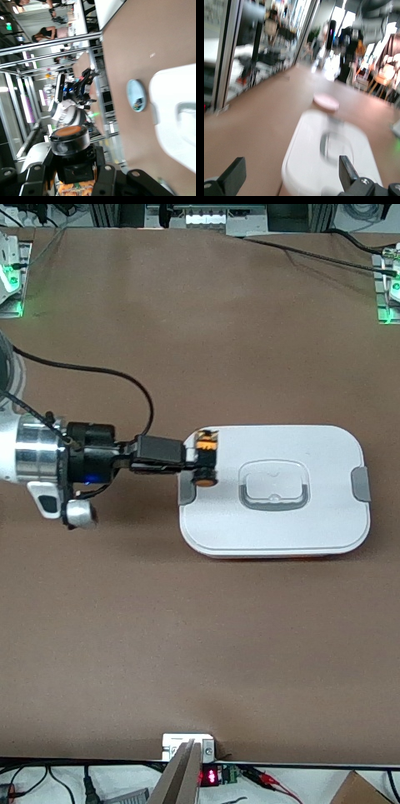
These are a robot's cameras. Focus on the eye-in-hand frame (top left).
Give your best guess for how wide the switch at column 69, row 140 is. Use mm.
33 mm
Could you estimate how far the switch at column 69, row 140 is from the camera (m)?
0.129 m
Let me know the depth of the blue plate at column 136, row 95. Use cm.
88.3 cm
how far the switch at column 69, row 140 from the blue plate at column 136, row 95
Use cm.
80.8 cm
